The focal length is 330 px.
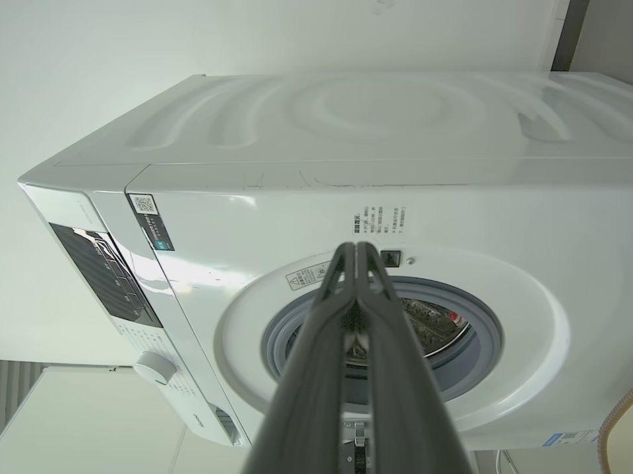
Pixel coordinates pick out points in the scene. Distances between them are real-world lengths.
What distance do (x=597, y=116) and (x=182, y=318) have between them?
2.055 ft

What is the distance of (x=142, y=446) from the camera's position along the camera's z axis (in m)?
1.253

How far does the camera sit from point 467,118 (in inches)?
16.89

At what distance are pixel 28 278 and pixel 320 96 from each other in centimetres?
140.8

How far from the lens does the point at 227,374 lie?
506 millimetres

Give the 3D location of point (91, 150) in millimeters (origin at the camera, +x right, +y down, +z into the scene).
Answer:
(-246, -96, 380)

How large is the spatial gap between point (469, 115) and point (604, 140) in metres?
0.165

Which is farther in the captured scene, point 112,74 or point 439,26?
point 112,74

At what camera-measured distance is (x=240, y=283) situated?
36.6 cm

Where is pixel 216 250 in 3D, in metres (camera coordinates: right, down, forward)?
(-0.099, 0.013, 0.339)

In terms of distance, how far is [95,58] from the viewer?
0.840 metres

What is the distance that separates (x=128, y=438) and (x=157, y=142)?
1.355m

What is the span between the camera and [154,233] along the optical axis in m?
0.335

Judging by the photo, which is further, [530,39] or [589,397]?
[530,39]

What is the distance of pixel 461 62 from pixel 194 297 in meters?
0.783

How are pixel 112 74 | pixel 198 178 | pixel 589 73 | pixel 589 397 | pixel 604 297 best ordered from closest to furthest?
pixel 198 178
pixel 604 297
pixel 589 397
pixel 589 73
pixel 112 74

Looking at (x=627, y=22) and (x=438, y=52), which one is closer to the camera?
(x=627, y=22)

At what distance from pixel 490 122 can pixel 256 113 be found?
1.066ft

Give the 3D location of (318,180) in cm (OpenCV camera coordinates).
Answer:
(0.3, -5.2, 29.5)

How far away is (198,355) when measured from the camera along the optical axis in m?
0.474

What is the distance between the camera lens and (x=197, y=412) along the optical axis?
60.4cm

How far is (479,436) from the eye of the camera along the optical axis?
575 mm

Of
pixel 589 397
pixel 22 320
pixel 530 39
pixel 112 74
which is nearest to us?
pixel 589 397
